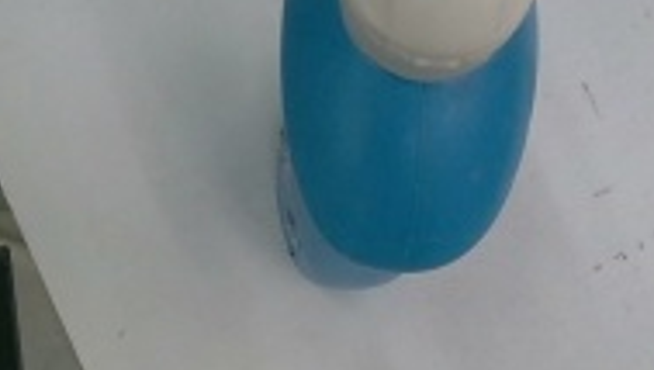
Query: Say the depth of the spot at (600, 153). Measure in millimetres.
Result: In this image, the depth of the spot at (600, 153) is roughly 322mm.
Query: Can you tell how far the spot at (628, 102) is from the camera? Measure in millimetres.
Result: The distance between the camera and the spot at (628, 102) comes out to 326mm.
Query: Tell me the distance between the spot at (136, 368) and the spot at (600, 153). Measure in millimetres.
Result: Measured point to point, the spot at (136, 368) and the spot at (600, 153) are 211mm apart.
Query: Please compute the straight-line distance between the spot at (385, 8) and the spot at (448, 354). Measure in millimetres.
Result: Taking depth into account, the spot at (385, 8) and the spot at (448, 354) are 207mm apart.
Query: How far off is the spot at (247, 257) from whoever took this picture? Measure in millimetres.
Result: Relative to the camera, the spot at (247, 257) sits at a depth of 306mm.
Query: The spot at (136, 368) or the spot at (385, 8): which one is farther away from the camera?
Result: When the spot at (136, 368) and the spot at (385, 8) are compared by camera distance, the farther is the spot at (136, 368).
